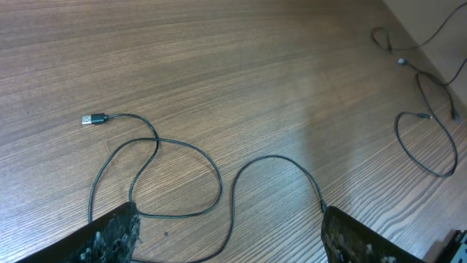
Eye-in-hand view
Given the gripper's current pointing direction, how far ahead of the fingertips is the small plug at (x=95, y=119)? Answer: 23.6 cm.
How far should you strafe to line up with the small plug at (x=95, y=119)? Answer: Approximately 19.7 cm left.
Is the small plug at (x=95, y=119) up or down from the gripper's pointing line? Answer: Move down.
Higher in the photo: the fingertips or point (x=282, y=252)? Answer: The fingertips are higher in the photo.
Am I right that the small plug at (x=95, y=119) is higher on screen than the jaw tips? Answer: Yes.
